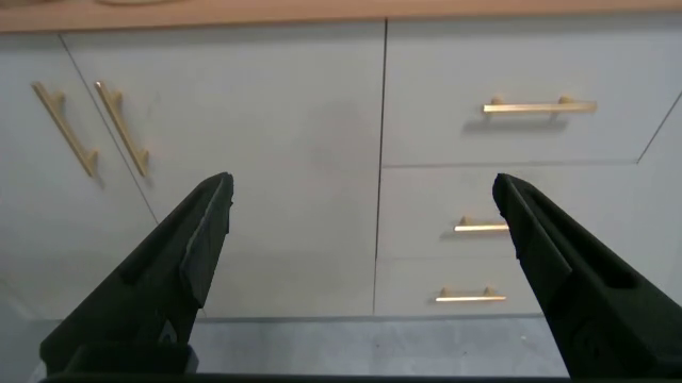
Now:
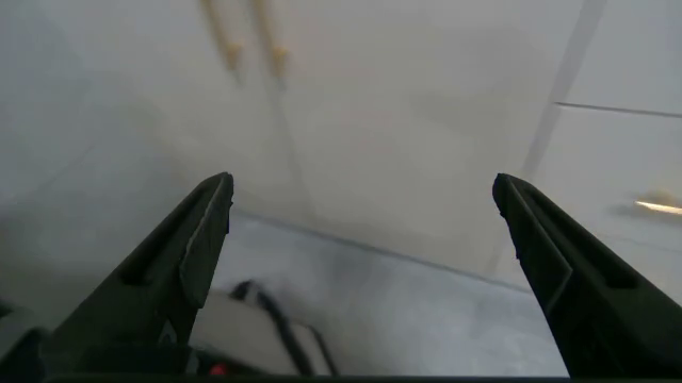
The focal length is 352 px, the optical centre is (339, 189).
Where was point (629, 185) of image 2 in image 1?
[443, 214]
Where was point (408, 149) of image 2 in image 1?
[279, 219]
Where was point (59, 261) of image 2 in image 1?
out of view
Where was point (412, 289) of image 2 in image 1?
[314, 350]
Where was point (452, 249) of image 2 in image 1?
[338, 298]
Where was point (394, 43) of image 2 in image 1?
[248, 135]
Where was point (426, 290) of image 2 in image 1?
[327, 346]
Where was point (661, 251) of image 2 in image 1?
[478, 257]
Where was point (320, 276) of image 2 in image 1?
[219, 366]
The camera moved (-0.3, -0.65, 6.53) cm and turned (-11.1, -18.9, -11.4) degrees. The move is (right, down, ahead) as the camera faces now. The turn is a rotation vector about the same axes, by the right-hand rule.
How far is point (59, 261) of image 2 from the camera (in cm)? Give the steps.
In image 1: out of view, so can't triangulate
Depth by eye: about 73.5 cm
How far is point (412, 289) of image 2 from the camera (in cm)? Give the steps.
In image 1: (314, 350)
Lens distortion: small
Corrected for the turn = (314, 350) rotated by (11.1, 18.9, 11.4) degrees = (406, 279)
Shift in y = 279 - 289 = -10 px
Pixels from centre = 279 - 189 = 90 px
Depth = (focal length * move down - pixels from centre * move ahead) / shift = (352 * (-0.65) - 90 * 6.53) / (-10) = (-228.8 - 587.7) / (-10) = -816.5 / (-10) = 81.7 cm
